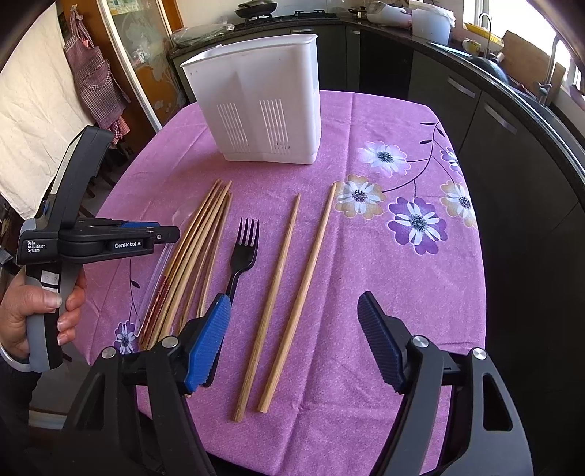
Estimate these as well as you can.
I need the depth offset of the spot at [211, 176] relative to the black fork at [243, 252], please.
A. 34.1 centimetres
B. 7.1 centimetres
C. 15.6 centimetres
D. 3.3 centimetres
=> B
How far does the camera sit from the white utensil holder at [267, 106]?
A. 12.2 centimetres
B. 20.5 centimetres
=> B
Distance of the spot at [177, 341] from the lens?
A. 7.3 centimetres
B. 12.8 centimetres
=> A
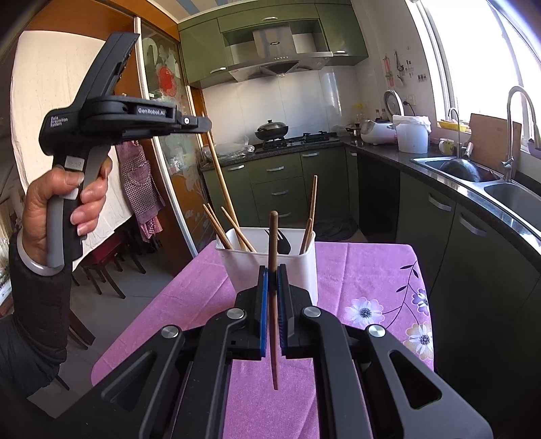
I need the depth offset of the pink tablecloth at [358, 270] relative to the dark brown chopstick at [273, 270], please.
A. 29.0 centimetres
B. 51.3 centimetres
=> A
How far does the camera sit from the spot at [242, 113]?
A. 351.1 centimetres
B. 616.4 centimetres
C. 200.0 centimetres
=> C
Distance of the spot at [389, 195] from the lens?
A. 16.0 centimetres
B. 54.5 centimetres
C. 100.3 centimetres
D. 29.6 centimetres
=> C
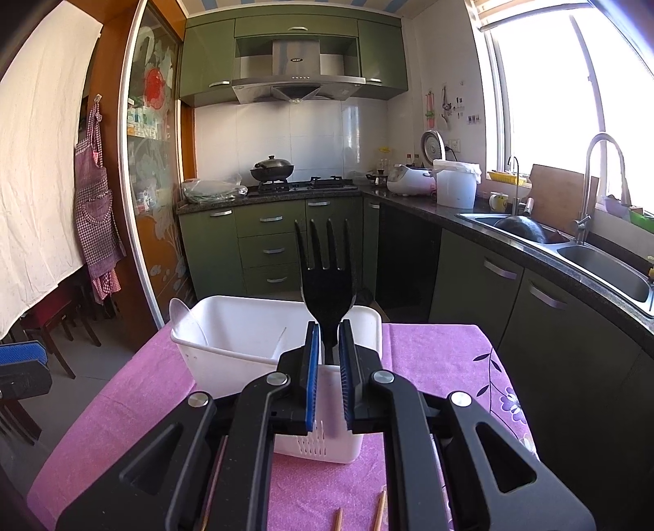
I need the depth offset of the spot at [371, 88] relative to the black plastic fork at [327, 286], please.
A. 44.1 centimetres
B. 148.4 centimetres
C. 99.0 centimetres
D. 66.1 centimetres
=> B
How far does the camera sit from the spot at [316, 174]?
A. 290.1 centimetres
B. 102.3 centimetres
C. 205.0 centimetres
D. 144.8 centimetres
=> C
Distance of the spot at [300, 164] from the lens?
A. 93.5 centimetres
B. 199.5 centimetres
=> B
